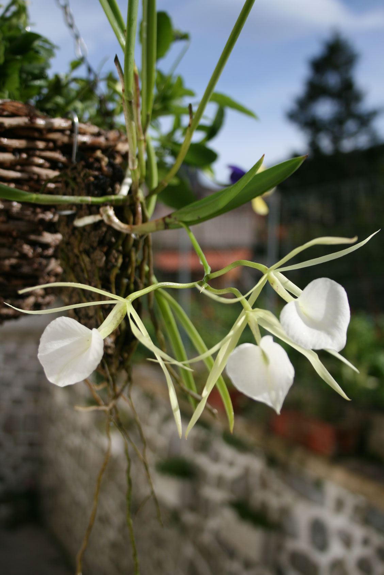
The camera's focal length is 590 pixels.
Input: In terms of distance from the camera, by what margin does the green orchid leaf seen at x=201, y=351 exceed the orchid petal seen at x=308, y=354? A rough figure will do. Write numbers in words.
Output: Nine centimetres.
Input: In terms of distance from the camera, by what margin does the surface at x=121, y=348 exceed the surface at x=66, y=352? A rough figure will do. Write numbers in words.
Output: Ten centimetres.
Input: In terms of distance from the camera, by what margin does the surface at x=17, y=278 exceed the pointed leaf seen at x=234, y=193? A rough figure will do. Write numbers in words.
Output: Ten centimetres.
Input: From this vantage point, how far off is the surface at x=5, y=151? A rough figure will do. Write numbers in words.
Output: Thirty-three centimetres.
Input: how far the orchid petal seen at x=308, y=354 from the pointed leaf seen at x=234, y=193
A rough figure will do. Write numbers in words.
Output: Eight centimetres.
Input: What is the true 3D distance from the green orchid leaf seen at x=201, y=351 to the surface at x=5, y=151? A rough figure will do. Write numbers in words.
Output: Sixteen centimetres.
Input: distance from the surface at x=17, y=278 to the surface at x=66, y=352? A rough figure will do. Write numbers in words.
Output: Sixteen centimetres.
